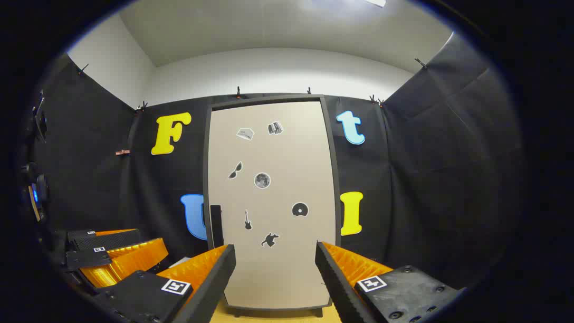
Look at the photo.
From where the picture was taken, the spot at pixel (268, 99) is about 522 mm away.
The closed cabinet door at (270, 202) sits 431 mm from the camera.
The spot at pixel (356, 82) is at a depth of 1594 mm.
